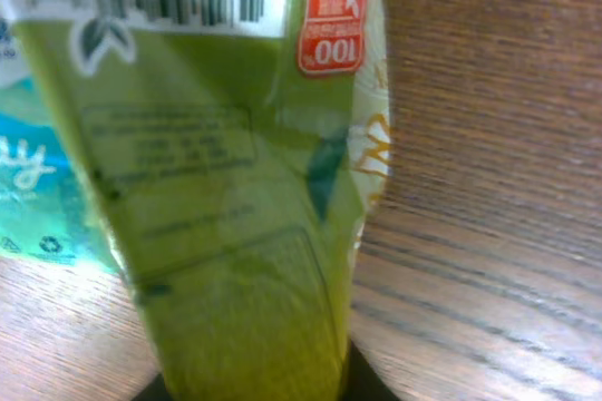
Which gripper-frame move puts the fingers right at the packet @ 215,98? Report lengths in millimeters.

Left: 9 millimetres, then up: 60 millimetres, then back: 3 millimetres.

